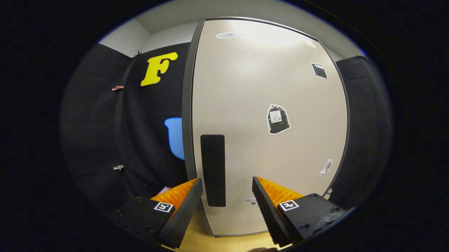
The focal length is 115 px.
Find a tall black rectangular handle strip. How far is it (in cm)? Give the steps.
Position in the image: (212, 170)
Edge pixels: (202, 171), (225, 170)
Span in the image = √((225 - 202)² + (171 - 170)²) = 23 px
Actual span ≈ 3.5 cm
Distance from the camera = focal length · actual span / span in the image = 115 · 3.5 / 23 = 17.5 cm
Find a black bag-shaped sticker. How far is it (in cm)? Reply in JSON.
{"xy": [278, 119], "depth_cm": 16.7}
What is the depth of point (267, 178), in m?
0.18
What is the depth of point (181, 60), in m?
0.64
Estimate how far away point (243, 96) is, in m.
0.17
